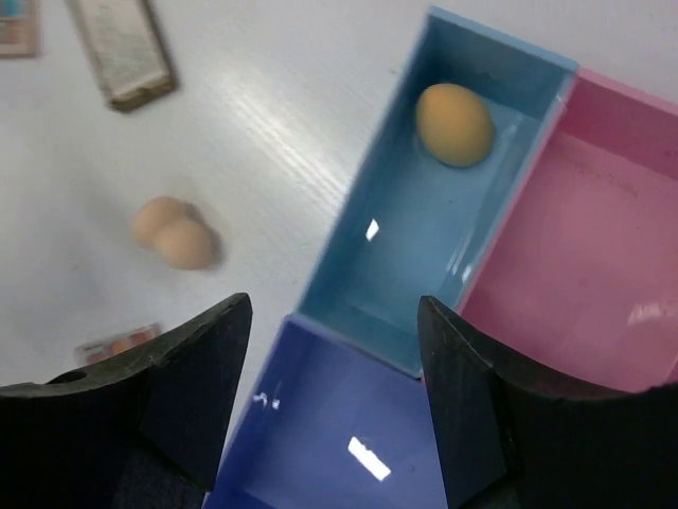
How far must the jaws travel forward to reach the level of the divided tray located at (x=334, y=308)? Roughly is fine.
Approx. 6 cm.
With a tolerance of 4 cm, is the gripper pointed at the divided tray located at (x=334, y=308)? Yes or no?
No.
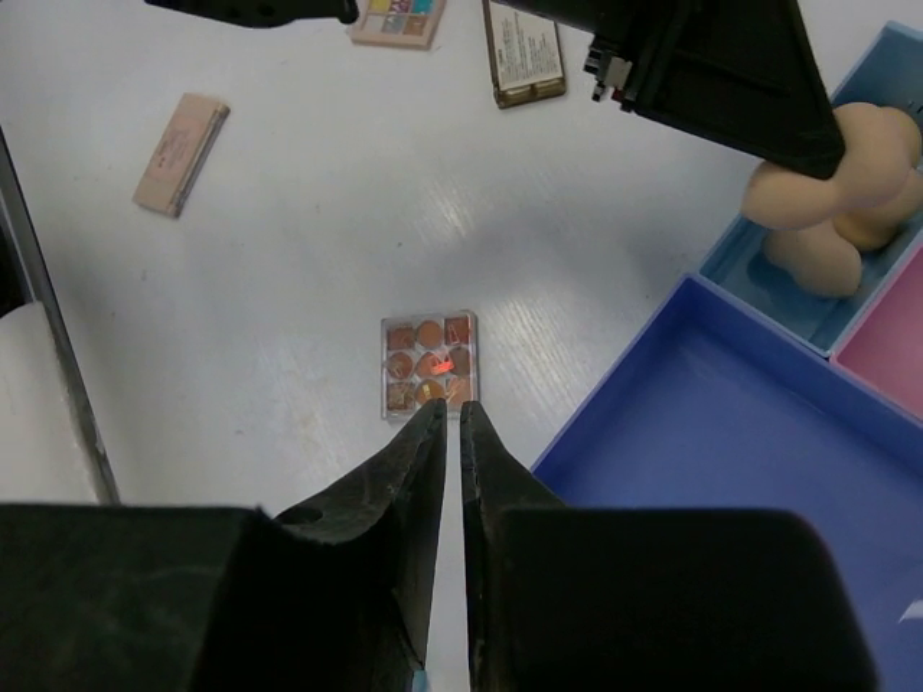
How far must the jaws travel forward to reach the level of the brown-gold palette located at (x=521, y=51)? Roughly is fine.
Approx. 34 cm.
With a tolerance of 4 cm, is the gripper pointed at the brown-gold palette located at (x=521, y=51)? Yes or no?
No.
